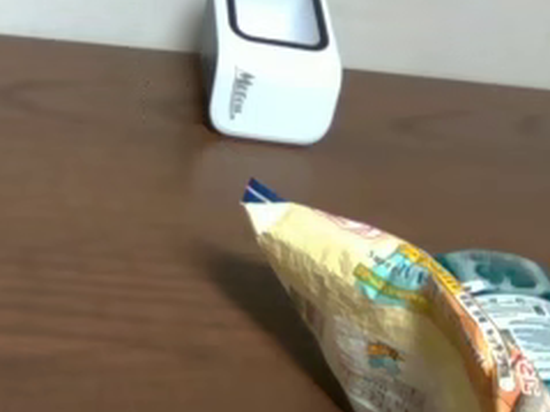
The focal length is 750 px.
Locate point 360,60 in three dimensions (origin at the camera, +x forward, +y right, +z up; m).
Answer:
(0.689, 0.074, 0.129)

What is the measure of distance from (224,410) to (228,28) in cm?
28.1

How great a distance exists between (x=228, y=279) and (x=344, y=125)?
0.234 m

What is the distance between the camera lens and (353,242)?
11.65 inches

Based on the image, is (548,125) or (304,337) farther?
(548,125)

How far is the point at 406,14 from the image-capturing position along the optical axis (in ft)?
2.224

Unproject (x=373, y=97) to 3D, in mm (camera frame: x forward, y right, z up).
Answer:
(648, 82, 91)

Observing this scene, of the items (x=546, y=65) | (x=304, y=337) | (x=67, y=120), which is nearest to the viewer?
(x=304, y=337)

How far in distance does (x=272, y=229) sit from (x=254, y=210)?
0.015 m

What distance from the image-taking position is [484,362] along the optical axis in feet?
0.780

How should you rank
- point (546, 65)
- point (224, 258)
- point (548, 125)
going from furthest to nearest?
point (546, 65)
point (548, 125)
point (224, 258)

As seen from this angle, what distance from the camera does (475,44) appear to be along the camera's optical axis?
0.719 m

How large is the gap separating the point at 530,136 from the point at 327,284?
0.422m

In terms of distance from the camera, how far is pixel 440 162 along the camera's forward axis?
0.577 m

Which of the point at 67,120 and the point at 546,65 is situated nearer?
the point at 67,120

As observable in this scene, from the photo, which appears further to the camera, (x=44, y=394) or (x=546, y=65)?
(x=546, y=65)

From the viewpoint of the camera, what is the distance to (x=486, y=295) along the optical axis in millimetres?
375

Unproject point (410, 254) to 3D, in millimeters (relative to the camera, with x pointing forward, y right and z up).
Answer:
(281, 49, -18)

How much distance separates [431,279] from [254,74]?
10.46 inches

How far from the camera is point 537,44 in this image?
743 mm

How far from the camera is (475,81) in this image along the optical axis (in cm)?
74.4

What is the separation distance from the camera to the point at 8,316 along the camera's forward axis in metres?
0.326

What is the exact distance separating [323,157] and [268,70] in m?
0.076
